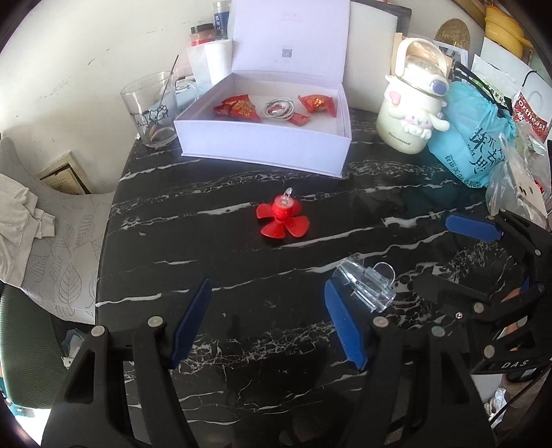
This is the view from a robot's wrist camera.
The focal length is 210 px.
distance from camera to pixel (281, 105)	0.34 metres
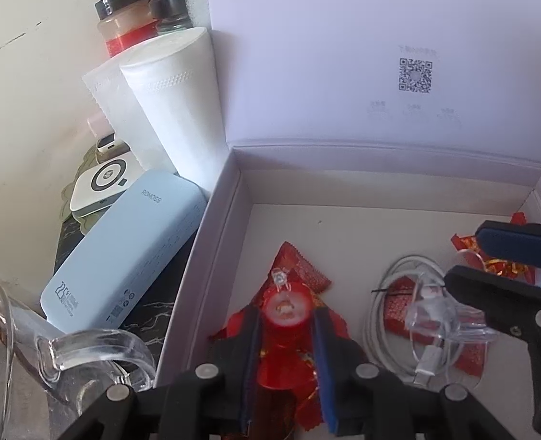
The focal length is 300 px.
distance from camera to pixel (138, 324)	0.18 metres
